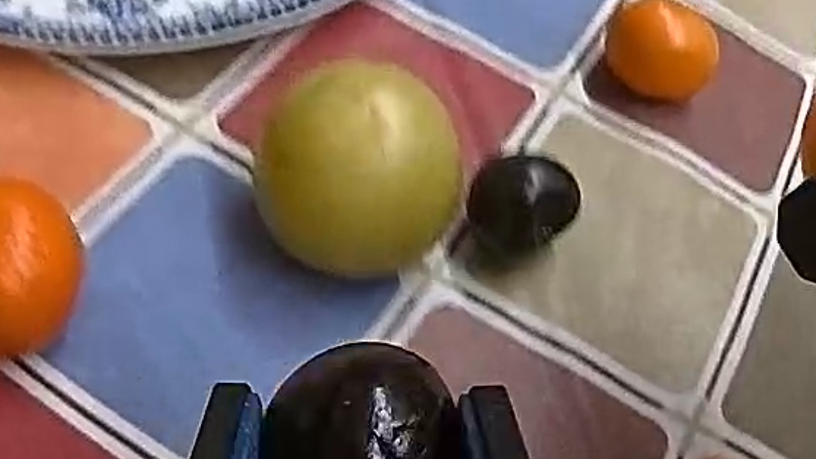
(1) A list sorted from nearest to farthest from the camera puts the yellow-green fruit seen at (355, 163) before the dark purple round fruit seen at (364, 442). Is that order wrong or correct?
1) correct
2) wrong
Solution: 2) wrong
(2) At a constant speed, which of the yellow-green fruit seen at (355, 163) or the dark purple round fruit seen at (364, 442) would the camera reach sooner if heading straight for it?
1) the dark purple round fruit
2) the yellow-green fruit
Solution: 1) the dark purple round fruit
